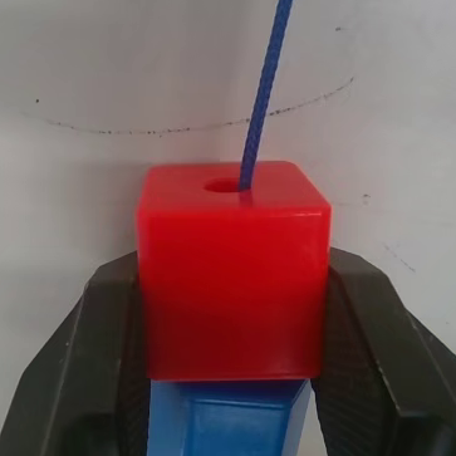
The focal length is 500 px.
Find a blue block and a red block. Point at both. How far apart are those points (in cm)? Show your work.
Blue block: pixel (222, 437), depth: about 8.9 cm
Red block: pixel (231, 260), depth: about 7.6 cm
Offset in the image plane: about 3.3 cm
Depth offset = 8.9 - 7.6 = 1.3 cm
Distance = sqrt(offset in the image plane^2 + depth offset^2) = sqrt(3.3^2 + 1.3^2) = 3.5 cm
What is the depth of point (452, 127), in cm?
10.2
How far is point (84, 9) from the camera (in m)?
0.095
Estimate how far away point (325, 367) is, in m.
0.079
